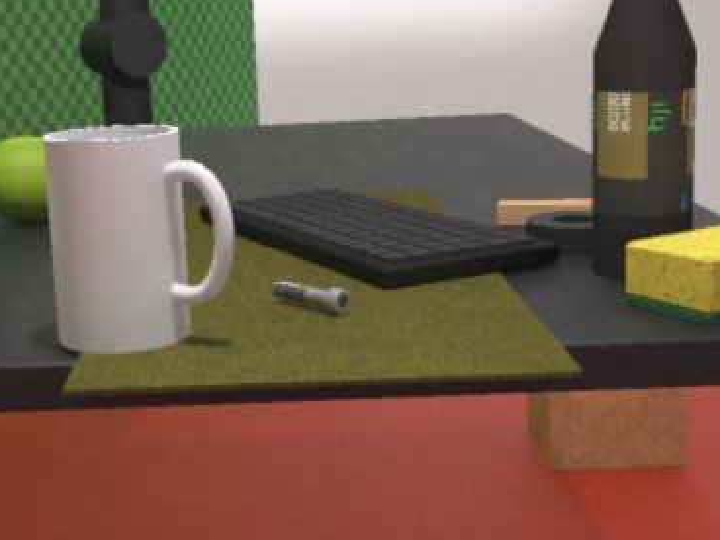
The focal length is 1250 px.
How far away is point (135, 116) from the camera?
4.187ft

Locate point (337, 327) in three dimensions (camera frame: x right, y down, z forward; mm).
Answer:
(-13, 32, 688)

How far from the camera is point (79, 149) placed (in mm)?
625

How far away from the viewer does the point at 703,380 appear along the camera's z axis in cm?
66.9

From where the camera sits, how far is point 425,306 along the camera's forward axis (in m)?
0.730

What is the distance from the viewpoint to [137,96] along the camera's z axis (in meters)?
1.274

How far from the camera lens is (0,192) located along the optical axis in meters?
1.031

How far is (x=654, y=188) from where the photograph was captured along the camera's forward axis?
77.7 cm

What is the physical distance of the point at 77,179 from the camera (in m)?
0.629

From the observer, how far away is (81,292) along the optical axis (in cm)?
64.3
